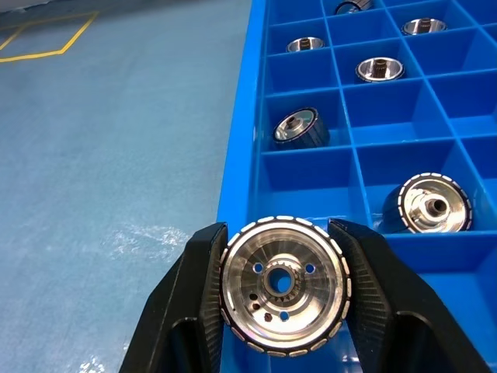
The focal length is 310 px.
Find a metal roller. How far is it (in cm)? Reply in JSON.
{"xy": [262, 281], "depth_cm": 9.0}
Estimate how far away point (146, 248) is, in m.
0.212
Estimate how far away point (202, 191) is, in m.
0.238
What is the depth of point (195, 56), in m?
0.380
